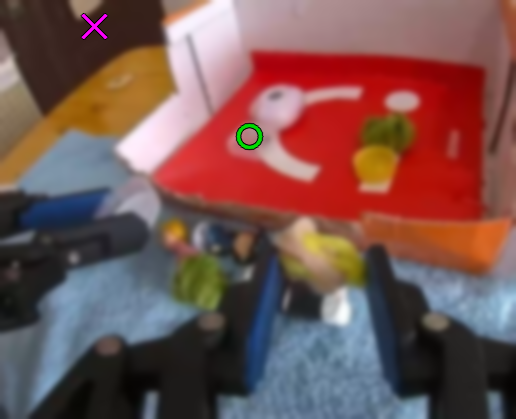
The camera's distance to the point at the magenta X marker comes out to 1.183 metres.
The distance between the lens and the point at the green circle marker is 0.280 metres.
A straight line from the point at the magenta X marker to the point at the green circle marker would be 1.332 metres long.
